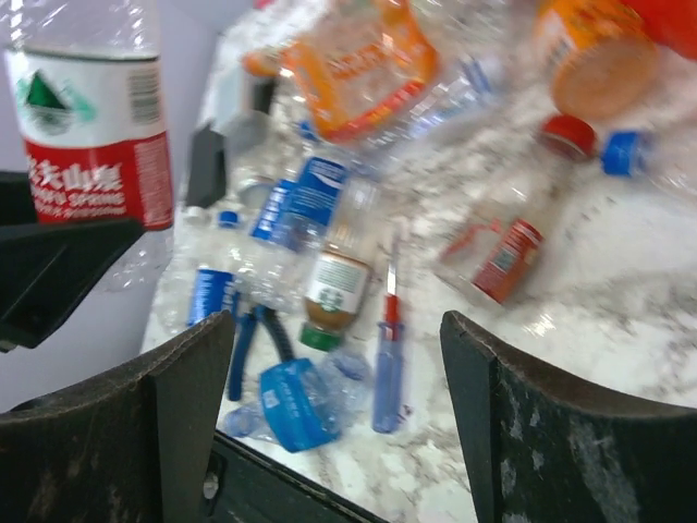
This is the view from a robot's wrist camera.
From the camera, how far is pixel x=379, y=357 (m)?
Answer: Estimated at 0.386 m.
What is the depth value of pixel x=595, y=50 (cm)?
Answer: Maybe 26.5 cm.
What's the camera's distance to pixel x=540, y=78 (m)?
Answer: Its depth is about 0.360 m.
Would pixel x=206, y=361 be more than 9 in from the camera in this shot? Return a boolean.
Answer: false
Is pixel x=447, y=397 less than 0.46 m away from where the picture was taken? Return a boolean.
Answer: true
